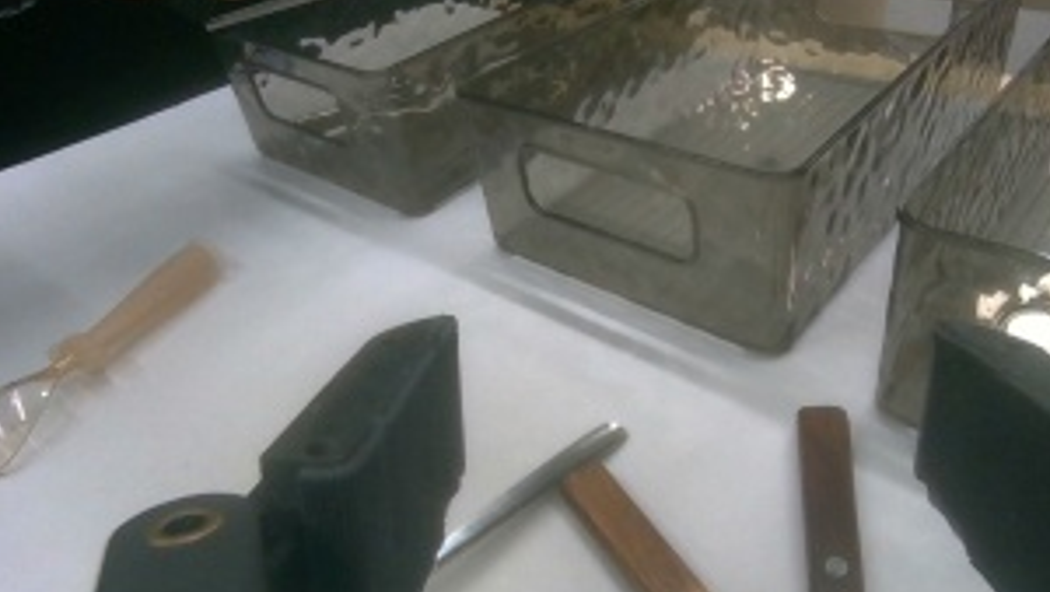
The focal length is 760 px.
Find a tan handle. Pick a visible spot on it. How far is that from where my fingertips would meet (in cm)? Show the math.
Where the fingertips would meet: at (682, 360), depth ≈ 11.2 cm
Tan handle: at (187, 271), depth ≈ 34.1 cm
Forward = object depth − fingertip depth = 34.1 − 11.2 = 22.9 cm
Right of the fingertips ≈ -20.5 cm
Down from the fingertips ≈ -2.7 cm
Distance = √(forward² + right² + down²) = √(22.9² + (-20.5)² + (-2.7)²) = 30.9 cm
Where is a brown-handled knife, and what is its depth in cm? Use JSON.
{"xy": [827, 457], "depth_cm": 23.1}
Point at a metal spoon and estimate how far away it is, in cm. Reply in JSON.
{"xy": [8, 415], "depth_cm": 29.2}
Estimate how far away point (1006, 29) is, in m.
0.384
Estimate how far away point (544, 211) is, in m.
0.314
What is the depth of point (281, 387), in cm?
29.3
